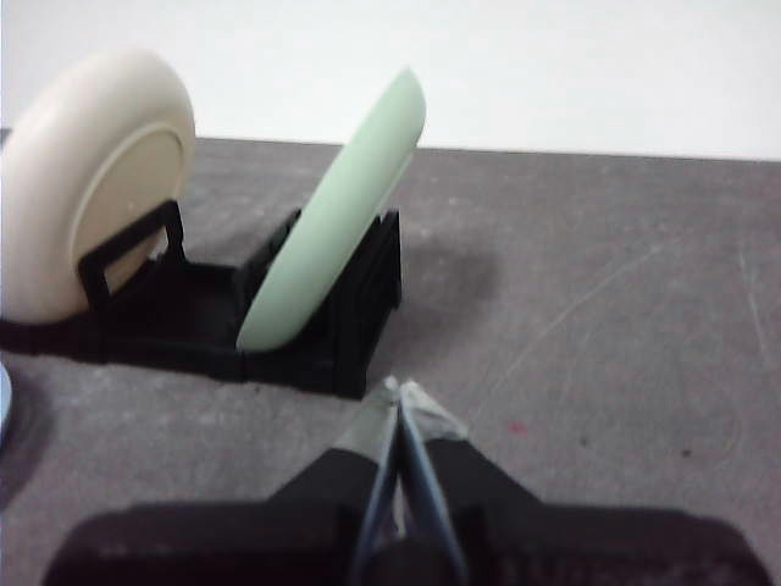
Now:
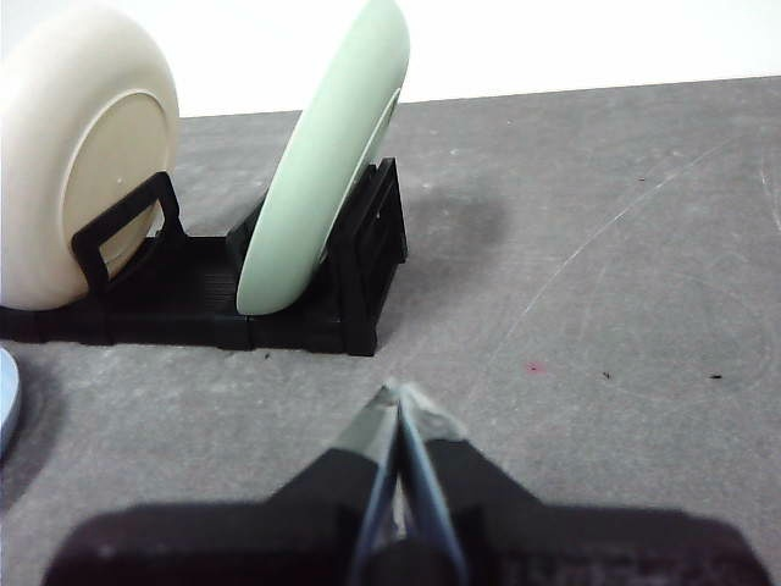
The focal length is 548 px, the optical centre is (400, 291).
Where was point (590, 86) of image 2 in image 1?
[585, 150]
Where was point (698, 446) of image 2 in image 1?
hidden
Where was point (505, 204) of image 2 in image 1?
[498, 260]
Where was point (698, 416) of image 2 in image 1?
[666, 491]
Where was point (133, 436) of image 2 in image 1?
[119, 461]
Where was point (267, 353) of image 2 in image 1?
[258, 388]
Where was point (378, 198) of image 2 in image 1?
[381, 249]
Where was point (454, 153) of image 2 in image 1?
[452, 202]
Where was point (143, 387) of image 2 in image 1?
[132, 411]
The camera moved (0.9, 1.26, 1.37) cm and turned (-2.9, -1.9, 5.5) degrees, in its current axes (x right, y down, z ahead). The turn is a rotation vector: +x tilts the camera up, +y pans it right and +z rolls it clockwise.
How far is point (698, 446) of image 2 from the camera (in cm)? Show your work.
Match in image 1: hidden, so can't triangulate
Depth by eye ≈ 24.7 cm
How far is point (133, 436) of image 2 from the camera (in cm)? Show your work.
Match in image 1: (119, 461)
Lens distortion: small
Without the rotation = (119, 461) rotated by (2.9, 1.9, -5.5) degrees = (161, 453)
Shift in x = 161 - 133 = 28 px
Pixels from centre = 161 - 400 = -239 px
Depth = (focal length · move right - pixels from centre · move ahead) / shift = (548 · 0.9 - (-239) · 1.37) / 28 = (493.2 - (-327.43)) / 28 = 820.63 / 28 = 29.3 cm
